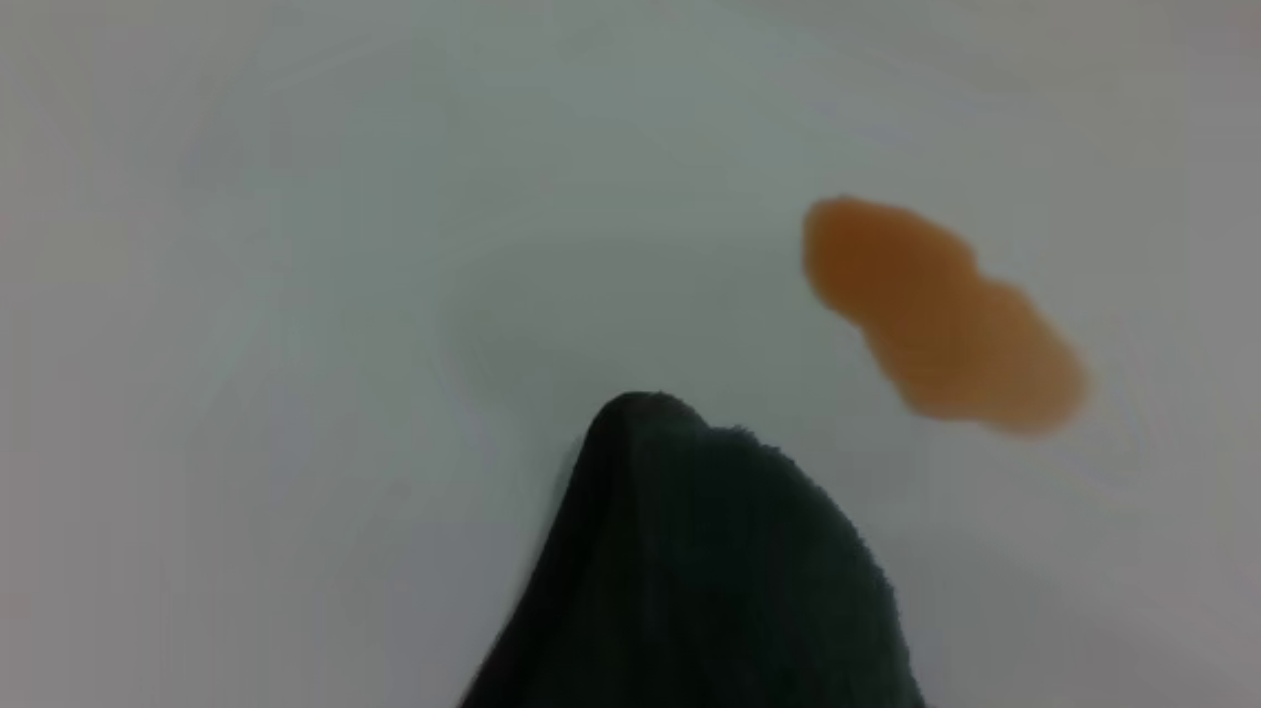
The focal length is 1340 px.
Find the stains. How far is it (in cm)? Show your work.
Position in the image: (945, 315)
Endpoints: (832, 200), (1041, 432)
Apparent span = sqrt((1041 - 832)^2 + (432 - 200)^2) = 312 px
True span: about 6.4 cm
Depth = focal length * true span / apparent span = 1340 * 6.4 / 312 = 27.5 cm
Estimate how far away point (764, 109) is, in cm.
30.3
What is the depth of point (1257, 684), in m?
0.224
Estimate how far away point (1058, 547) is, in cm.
23.7
